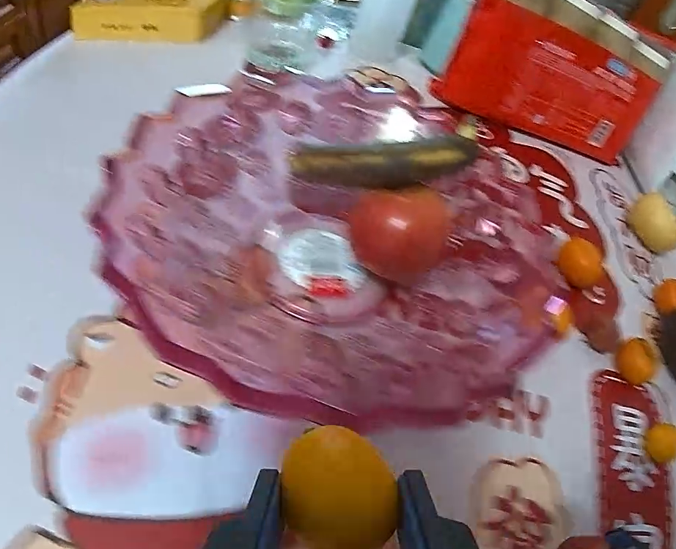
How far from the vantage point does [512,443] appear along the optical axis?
25.5 centimetres

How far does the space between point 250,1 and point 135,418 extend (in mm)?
433

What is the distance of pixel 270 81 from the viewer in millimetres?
315

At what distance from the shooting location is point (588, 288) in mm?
368

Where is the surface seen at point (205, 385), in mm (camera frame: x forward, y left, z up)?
(233, 72, -58)

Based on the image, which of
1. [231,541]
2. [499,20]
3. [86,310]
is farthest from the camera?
[499,20]

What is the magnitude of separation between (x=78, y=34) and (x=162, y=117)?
0.356m

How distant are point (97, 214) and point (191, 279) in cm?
6.5

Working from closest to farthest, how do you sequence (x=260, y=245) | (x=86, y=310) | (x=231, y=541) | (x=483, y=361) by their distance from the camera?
(x=231, y=541) < (x=483, y=361) < (x=86, y=310) < (x=260, y=245)

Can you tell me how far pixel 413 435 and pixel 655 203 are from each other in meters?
0.410

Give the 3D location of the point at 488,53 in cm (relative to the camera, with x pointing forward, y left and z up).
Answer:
(43.3, -16.0, 25.0)

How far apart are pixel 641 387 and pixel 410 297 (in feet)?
0.739

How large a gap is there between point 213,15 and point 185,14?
0.157 feet

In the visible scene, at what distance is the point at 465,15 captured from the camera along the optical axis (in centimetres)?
45.8

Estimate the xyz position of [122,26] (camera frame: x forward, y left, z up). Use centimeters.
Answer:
(44.9, 25.3, 31.9)

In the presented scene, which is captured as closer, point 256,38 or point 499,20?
point 499,20

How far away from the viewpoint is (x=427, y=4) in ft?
1.846

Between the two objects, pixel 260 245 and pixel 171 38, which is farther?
pixel 171 38

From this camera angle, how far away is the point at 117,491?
7.33 inches

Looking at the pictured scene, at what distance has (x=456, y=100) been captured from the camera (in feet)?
1.585

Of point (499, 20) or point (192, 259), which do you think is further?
point (499, 20)

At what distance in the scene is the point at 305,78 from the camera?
0.324 metres

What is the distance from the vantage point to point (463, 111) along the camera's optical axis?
502mm
